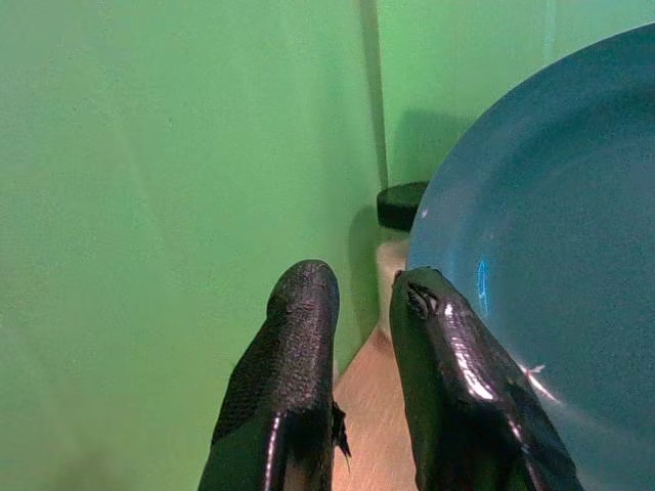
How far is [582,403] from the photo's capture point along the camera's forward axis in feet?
0.59

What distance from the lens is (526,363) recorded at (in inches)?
7.75

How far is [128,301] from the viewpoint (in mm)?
236

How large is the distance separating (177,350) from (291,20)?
11.15 inches

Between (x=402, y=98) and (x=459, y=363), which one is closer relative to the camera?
(x=459, y=363)

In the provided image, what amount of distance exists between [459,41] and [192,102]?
11.59 inches

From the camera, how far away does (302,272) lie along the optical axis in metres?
0.09

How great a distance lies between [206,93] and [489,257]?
20.9cm

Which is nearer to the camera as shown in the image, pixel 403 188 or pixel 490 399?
pixel 490 399

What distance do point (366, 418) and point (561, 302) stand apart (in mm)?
249

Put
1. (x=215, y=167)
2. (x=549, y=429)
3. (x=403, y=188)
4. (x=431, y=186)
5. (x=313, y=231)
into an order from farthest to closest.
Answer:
(x=403, y=188) → (x=313, y=231) → (x=215, y=167) → (x=431, y=186) → (x=549, y=429)

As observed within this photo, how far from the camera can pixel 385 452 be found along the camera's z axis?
0.35m

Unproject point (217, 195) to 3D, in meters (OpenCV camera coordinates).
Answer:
(-0.079, -0.034, 0.293)

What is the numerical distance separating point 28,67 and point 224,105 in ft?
0.41

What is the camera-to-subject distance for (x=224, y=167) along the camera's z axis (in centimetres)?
29.9

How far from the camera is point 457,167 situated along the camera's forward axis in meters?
0.24

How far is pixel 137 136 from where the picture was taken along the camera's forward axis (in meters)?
0.24

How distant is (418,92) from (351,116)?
0.266 feet

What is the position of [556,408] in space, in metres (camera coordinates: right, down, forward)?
(0.099, 0.072, 0.182)

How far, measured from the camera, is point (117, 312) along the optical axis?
23.1 centimetres

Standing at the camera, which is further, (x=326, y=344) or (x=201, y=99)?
(x=201, y=99)

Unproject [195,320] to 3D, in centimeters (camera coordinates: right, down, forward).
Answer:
(-9.0, 5.1, 27.9)

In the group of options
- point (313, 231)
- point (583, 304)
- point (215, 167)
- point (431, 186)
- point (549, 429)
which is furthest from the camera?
point (313, 231)
